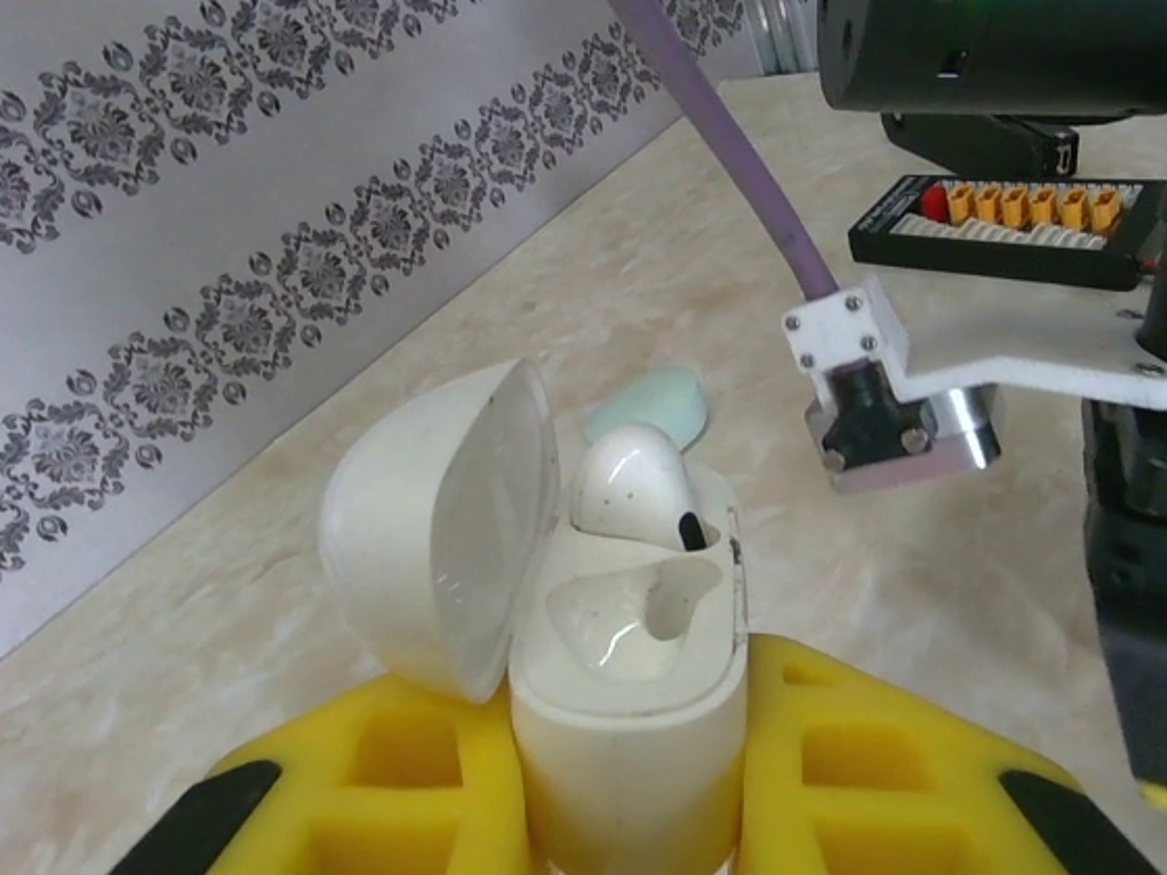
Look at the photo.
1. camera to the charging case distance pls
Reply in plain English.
Depth: 7 cm.
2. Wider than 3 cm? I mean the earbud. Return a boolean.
false
